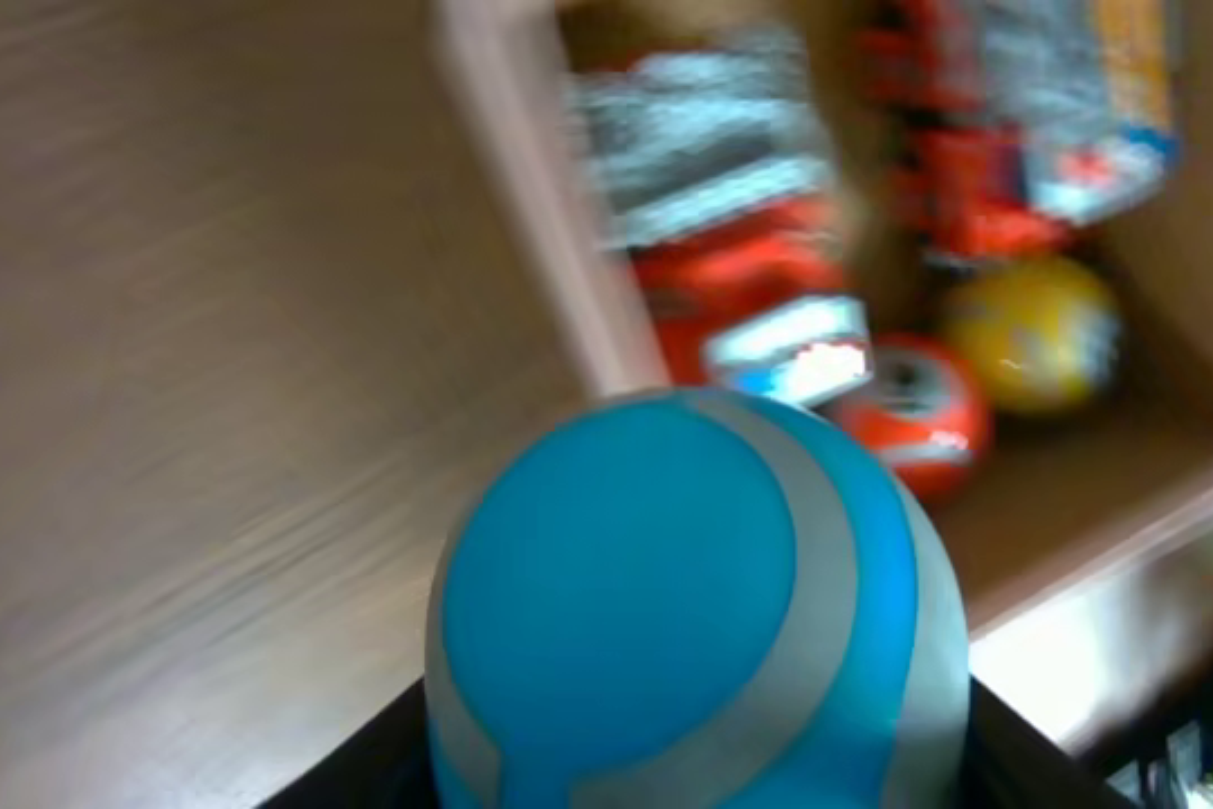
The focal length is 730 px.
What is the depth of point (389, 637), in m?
0.254
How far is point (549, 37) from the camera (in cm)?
20.9
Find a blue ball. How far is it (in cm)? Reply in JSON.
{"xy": [695, 652], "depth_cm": 6.1}
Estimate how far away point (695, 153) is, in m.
0.173
